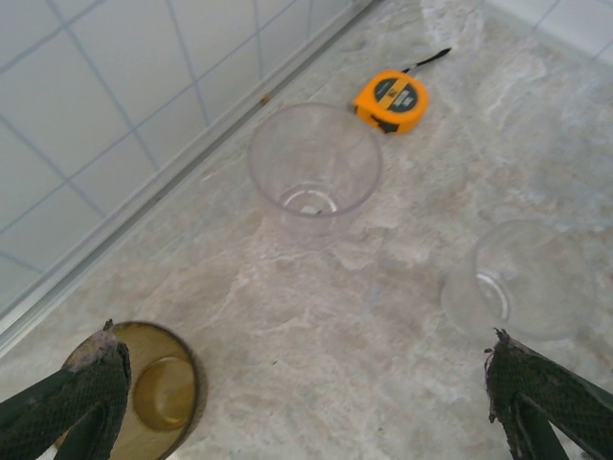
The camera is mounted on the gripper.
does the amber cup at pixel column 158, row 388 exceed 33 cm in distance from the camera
No
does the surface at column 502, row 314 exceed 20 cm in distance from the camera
Yes
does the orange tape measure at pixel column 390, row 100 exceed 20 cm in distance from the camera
Yes
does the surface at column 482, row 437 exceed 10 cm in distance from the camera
Yes
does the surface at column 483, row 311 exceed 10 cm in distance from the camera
Yes
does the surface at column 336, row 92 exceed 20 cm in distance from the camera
Yes
